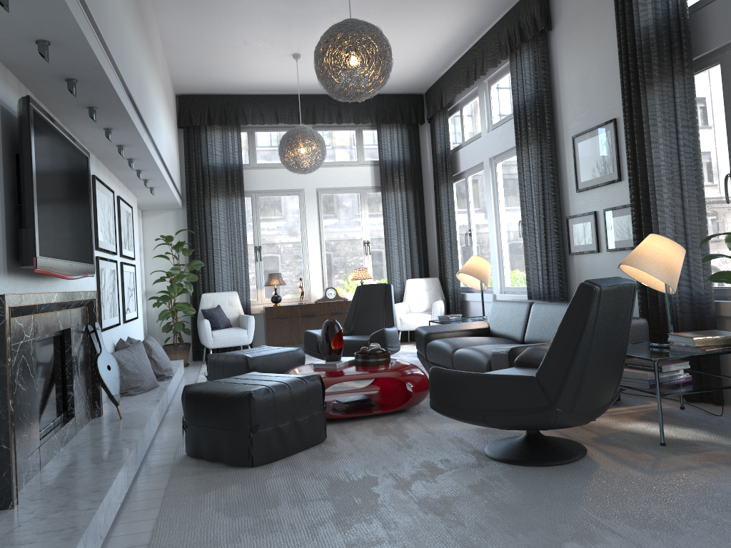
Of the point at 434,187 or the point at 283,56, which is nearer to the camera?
the point at 283,56

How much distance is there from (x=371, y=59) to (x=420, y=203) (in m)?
4.34

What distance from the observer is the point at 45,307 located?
2.86 metres

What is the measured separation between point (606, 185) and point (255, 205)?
4.60m

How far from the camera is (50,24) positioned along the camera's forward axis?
2.31m

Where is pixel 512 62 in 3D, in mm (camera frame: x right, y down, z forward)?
(1389, -1764, 5991)

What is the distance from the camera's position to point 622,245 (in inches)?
183

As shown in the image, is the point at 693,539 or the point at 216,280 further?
the point at 216,280

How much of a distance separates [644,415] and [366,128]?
18.8 ft

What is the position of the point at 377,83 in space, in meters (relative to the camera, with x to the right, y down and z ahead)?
(0.07, -1.03, 3.94)

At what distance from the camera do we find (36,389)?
108 inches

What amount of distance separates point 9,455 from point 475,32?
223 inches

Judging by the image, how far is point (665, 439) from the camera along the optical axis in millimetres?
3082

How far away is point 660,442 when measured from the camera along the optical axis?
298 centimetres

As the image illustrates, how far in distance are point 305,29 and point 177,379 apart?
11.5 feet

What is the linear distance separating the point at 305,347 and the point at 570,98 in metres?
3.10

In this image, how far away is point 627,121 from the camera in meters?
4.32

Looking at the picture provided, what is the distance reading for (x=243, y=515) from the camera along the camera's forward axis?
246cm

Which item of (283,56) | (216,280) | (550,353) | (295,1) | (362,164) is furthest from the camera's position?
(362,164)

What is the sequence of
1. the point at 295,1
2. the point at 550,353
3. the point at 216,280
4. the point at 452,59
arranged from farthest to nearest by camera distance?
the point at 216,280, the point at 452,59, the point at 295,1, the point at 550,353

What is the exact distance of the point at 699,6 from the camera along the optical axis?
3.83 meters

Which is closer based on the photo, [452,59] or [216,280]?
[452,59]

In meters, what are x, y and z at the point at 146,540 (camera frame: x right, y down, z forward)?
(-0.79, 1.05, 2.28)
